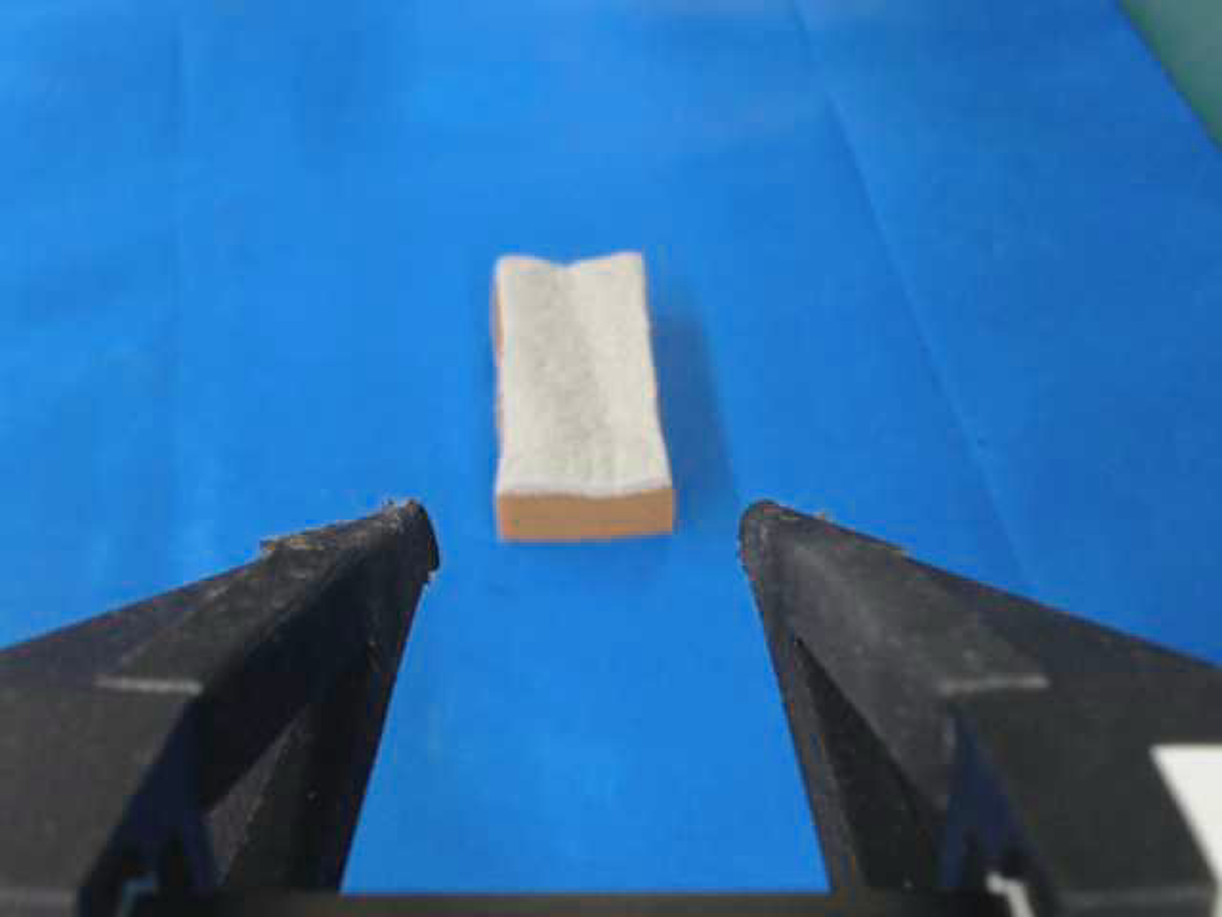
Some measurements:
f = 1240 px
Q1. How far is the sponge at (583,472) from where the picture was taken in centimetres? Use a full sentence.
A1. The distance between the camera and the sponge at (583,472) comes out to 39.3 centimetres.

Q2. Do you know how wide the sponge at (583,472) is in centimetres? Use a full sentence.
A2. The real width of the sponge at (583,472) is roughly 5.2 centimetres.

